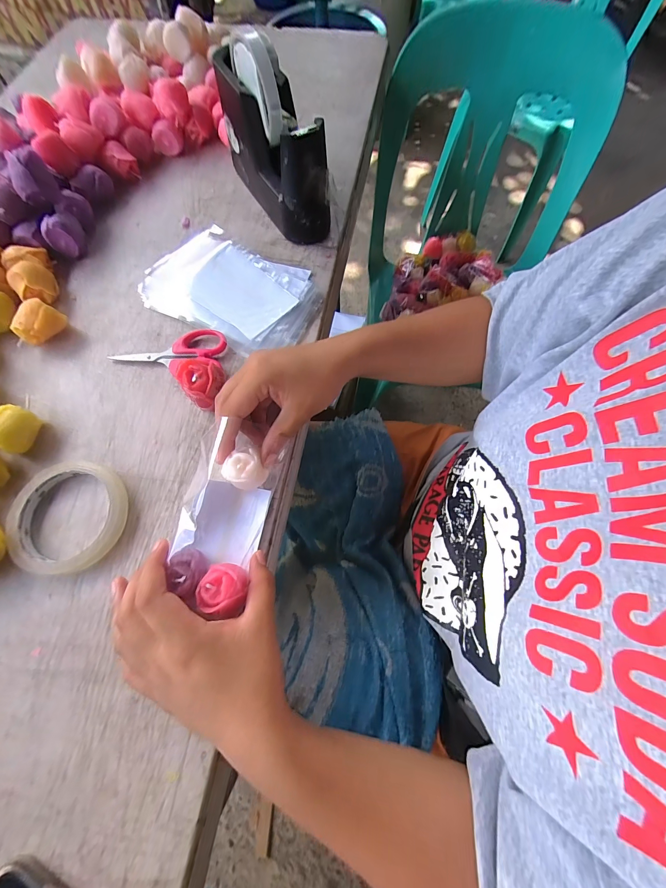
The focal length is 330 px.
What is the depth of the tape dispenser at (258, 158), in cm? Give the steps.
Opposite edges: (255, 28), (298, 244)
Real size ≈ 23.6 cm
Size in pixels = √((298 - 255)² + (244 - 28)²) = 220 px
Distance from the camera = focal length × real size / size in pixels = 330 × 23.6 / 220 = 35.4 cm
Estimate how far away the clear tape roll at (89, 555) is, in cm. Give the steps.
Opposite edges: (5, 518), (127, 518)
Real size ≈ 10.3 cm
Size in pixels = 127 - 5 = 122 px
Distance from the camera = focal length × real size / size in pixels = 330 × 10.3 / 122 = 27.9 cm
